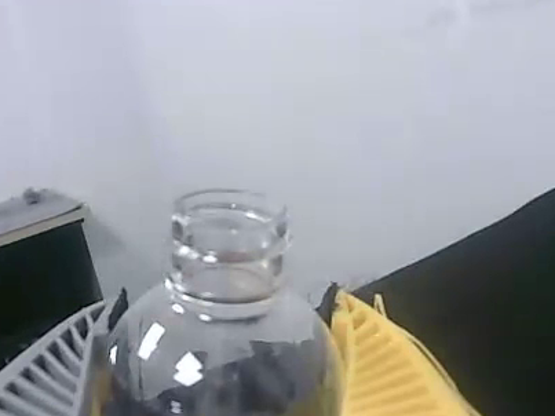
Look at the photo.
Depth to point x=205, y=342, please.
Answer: 10.8 cm
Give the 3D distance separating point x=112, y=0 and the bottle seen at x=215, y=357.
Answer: 124.7 cm
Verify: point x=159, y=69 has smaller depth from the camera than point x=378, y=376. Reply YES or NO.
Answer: NO
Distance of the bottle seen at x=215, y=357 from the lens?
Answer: 10.7 cm
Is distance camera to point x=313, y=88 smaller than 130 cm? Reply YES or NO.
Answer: YES
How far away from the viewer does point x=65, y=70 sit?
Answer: 134.6 cm
